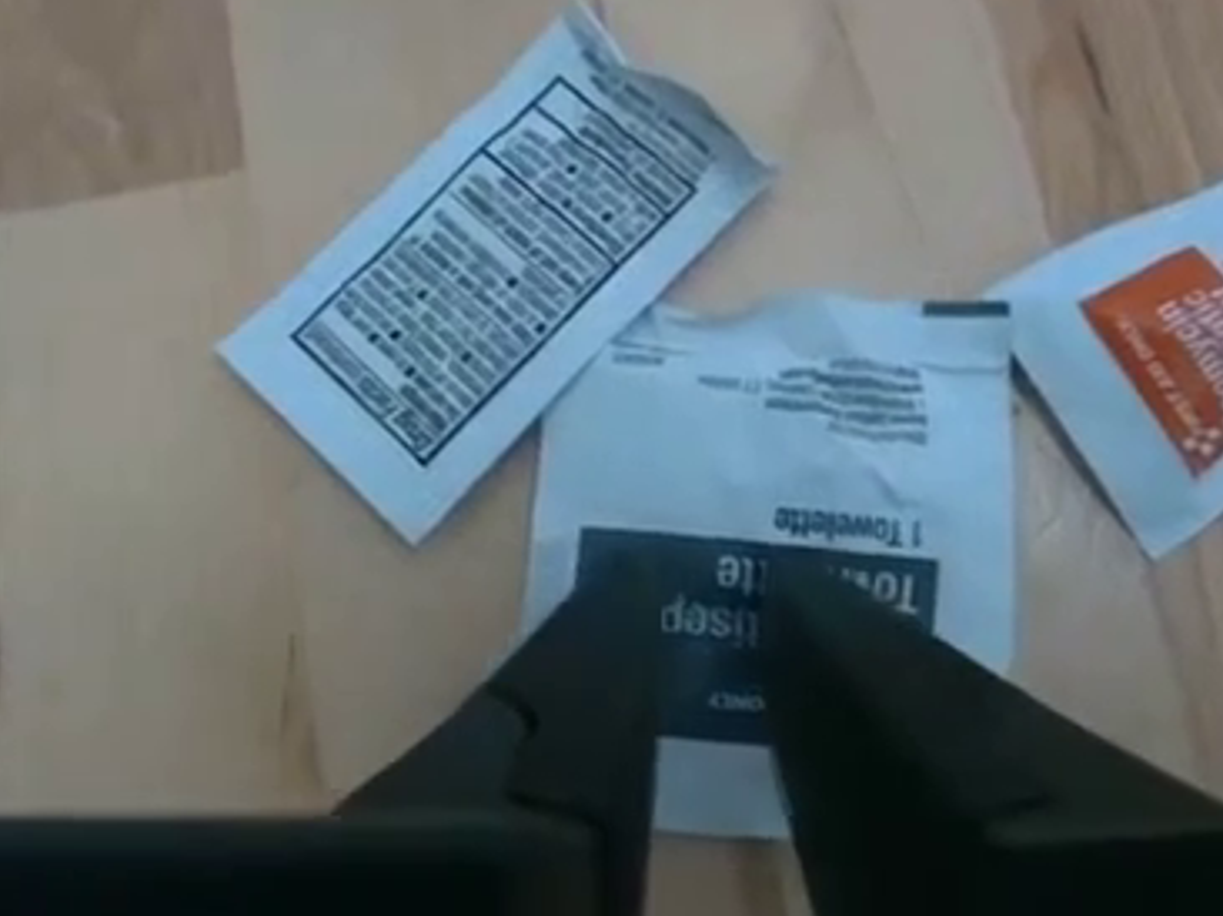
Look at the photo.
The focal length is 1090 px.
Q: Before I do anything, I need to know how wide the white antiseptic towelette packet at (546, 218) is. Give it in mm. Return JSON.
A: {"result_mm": 24}
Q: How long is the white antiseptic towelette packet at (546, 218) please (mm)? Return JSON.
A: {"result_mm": 46}
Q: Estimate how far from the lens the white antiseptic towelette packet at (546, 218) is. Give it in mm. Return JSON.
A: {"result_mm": 98}
